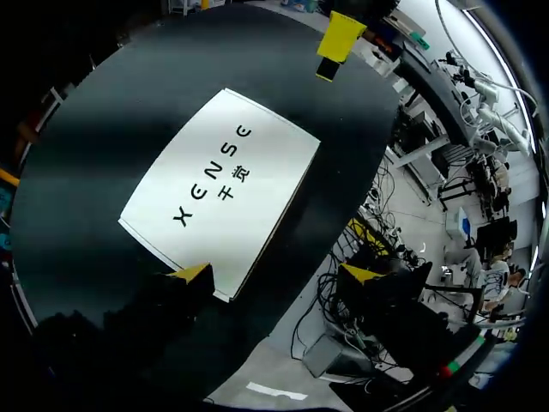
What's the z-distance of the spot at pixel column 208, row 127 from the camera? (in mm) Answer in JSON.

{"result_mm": 176}

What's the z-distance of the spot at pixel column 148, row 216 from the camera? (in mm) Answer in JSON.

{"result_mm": 144}

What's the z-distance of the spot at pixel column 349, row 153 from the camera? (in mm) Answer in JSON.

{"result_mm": 263}

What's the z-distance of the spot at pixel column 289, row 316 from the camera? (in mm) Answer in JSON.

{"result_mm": 796}

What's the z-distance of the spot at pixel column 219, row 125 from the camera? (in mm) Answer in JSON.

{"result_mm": 179}

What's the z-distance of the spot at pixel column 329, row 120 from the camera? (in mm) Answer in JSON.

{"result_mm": 267}

